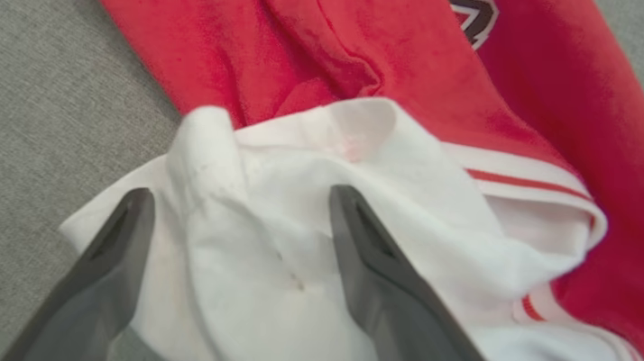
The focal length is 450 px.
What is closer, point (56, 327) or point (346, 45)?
point (56, 327)

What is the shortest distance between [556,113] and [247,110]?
0.320 ft

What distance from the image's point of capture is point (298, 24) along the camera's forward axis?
0.149 metres

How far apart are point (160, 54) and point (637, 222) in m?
0.152

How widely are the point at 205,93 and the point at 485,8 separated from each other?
0.103 meters

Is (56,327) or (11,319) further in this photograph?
(11,319)

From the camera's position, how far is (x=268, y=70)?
0.507 feet

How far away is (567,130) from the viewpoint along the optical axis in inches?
6.11

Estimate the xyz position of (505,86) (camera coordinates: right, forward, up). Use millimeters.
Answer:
(62, 170, 33)

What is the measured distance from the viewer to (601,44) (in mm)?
150

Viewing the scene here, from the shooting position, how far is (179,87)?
148 mm

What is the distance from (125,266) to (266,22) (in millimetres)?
106

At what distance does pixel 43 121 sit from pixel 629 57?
26.0 cm

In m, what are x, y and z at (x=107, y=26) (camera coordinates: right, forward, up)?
(-0.085, 0.165, 0.062)

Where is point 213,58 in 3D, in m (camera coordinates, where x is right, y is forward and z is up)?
(-0.038, 0.153, 0.043)

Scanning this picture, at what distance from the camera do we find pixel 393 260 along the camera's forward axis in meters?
0.089

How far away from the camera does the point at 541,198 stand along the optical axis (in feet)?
0.463

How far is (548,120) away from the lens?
0.524 feet

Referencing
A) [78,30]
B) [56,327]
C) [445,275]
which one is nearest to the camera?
[56,327]

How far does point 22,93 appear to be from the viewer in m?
0.149

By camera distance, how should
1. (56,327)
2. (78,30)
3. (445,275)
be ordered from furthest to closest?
1. (78,30)
2. (445,275)
3. (56,327)

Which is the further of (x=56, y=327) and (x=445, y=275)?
(x=445, y=275)

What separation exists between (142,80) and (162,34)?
2.3 centimetres
